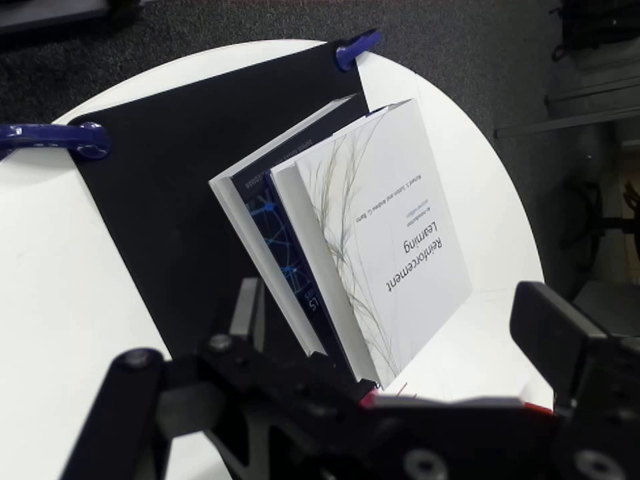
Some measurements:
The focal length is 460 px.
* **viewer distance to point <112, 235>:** 386 millimeters
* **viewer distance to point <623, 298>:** 2816 millimeters
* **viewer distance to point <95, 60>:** 1045 millimeters
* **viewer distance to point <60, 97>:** 995 millimeters
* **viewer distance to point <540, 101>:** 2679 millimeters
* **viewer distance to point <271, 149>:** 443 millimeters
